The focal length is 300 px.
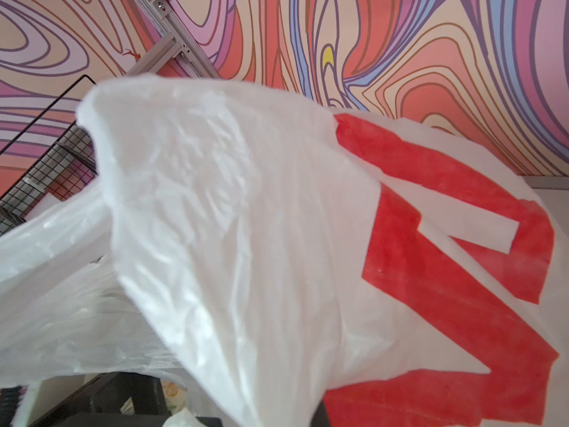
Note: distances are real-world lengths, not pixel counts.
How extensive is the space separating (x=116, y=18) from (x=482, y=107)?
2.140 ft

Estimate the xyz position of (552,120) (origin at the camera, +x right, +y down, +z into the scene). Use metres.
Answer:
(0.349, -0.113, 0.373)

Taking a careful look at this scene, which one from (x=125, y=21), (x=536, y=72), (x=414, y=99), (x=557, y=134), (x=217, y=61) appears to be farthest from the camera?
(x=217, y=61)

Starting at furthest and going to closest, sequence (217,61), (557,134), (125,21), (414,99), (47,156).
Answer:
(217,61), (125,21), (47,156), (414,99), (557,134)

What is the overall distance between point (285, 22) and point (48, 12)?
39.2cm

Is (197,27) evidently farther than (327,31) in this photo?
Yes

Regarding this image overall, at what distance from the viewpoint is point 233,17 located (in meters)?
0.564

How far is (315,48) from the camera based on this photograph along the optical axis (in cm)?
51.4

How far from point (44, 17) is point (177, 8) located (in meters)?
0.220

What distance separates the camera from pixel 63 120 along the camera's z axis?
55.4 cm

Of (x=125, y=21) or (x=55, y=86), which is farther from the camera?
(x=125, y=21)

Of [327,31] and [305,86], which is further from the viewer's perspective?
[305,86]

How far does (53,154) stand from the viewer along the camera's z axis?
0.525m

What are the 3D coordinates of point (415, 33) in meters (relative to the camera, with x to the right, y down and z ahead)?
(0.176, -0.226, 0.403)

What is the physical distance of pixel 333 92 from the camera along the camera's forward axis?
559mm

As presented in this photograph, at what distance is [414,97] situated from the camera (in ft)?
1.537

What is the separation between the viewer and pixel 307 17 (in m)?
0.480

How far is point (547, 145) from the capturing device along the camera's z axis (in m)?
0.397

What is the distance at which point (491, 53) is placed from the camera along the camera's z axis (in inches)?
14.36

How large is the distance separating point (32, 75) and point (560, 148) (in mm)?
809

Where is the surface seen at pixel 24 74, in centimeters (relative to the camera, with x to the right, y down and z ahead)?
(-41.7, -20.9, 52.2)

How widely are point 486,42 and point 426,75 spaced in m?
0.082

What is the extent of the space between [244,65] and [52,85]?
335mm
